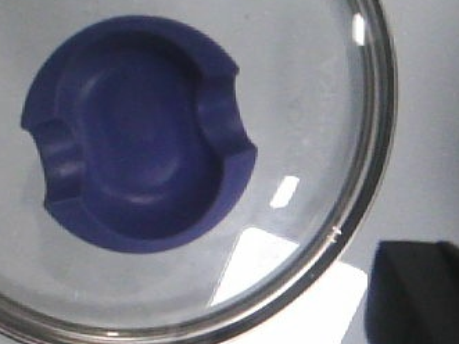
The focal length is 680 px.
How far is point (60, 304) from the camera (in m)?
0.239
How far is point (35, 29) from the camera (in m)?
0.223
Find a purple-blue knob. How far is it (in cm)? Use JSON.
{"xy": [139, 150], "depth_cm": 18.1}
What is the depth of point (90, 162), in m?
0.178
